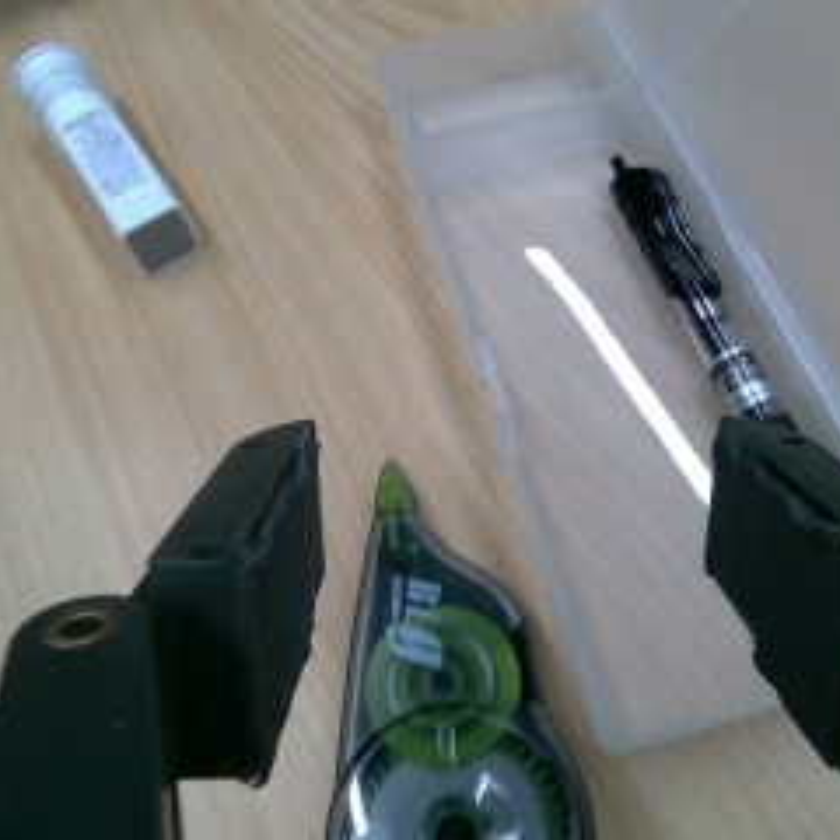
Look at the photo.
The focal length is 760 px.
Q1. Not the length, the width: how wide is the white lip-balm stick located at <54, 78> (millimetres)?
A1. 18

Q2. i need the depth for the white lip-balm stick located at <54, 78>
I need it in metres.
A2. 0.237

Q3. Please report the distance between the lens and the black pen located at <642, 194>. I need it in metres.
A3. 0.215

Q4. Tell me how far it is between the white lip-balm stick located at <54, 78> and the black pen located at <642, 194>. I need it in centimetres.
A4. 18.5

